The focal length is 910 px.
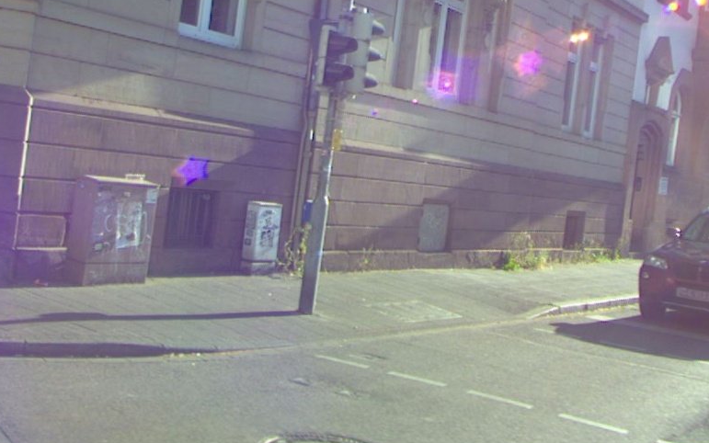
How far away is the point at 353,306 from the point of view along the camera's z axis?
9883mm

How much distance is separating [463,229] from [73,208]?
25.2 feet

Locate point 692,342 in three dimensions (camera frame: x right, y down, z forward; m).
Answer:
(3.99, 1.36, 11.25)

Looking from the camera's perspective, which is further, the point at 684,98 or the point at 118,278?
the point at 684,98

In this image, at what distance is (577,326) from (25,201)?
6739 millimetres

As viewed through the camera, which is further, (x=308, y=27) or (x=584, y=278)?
(x=584, y=278)

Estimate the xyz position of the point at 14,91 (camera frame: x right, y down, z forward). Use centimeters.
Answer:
(-305, -112, 787)

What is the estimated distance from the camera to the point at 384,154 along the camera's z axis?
503 inches

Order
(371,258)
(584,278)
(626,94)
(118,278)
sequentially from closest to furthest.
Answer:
(118,278)
(371,258)
(584,278)
(626,94)

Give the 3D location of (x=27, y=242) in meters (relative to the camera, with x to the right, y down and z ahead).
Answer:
(-3.06, 0.19, 8.30)

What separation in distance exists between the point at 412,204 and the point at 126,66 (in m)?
5.65

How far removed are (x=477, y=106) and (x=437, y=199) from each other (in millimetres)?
1850

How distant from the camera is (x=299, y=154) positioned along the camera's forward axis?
448 inches

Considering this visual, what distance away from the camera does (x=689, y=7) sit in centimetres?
2374

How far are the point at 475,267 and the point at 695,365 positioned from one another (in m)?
6.11

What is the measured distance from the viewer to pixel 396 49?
13206 millimetres

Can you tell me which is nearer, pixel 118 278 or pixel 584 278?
pixel 118 278

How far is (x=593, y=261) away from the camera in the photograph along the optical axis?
19854 mm

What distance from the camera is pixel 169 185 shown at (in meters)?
9.68

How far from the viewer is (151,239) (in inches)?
356

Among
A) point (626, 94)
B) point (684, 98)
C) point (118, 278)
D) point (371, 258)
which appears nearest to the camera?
point (118, 278)

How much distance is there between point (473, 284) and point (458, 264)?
1.49 metres

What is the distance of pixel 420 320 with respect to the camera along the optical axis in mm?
9949
